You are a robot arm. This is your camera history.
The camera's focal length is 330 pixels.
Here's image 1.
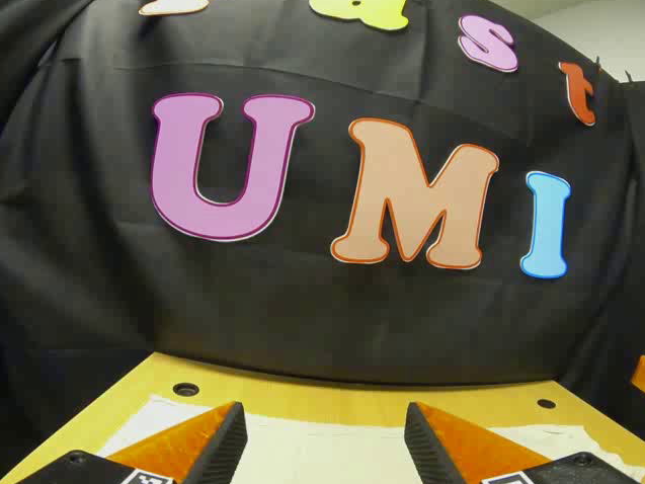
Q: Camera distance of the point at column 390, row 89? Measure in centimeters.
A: Approx. 53.3 cm.
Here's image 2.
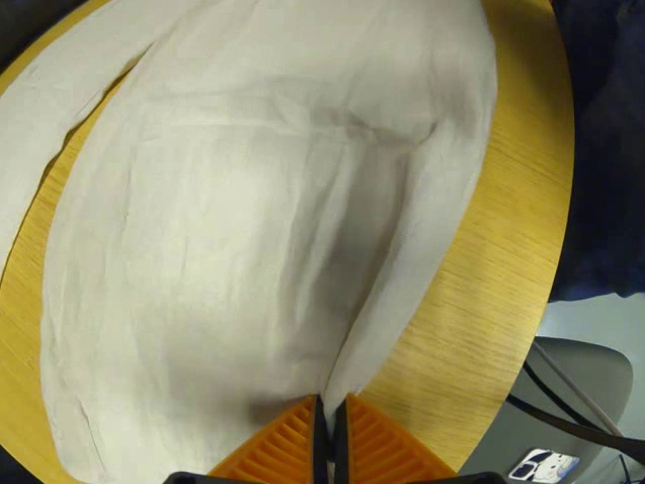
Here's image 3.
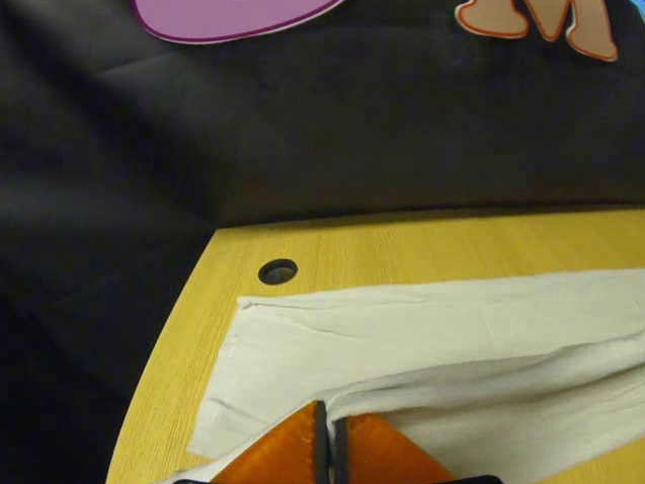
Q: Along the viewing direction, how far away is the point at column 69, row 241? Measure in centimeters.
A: Approx. 30.9 cm.
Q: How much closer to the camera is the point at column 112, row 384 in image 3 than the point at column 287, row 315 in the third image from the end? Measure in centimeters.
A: 20.5 cm.
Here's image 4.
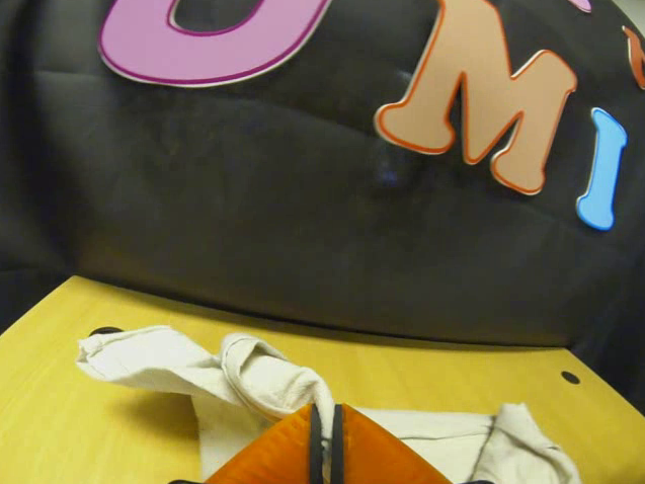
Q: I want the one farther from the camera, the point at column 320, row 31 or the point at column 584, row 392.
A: The point at column 584, row 392.
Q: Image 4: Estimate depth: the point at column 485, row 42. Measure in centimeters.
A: Approx. 31.6 cm.
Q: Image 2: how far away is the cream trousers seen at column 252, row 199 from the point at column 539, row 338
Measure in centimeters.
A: Approx. 54.4 cm.
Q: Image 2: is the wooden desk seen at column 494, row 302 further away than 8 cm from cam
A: Yes.
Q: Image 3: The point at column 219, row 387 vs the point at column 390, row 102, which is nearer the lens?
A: The point at column 219, row 387.
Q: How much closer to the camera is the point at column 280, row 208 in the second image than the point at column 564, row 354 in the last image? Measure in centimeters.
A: 44.0 cm.
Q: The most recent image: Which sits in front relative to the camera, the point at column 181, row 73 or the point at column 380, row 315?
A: The point at column 181, row 73.
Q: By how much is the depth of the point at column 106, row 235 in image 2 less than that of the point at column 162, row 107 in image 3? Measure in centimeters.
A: 14.3 cm.
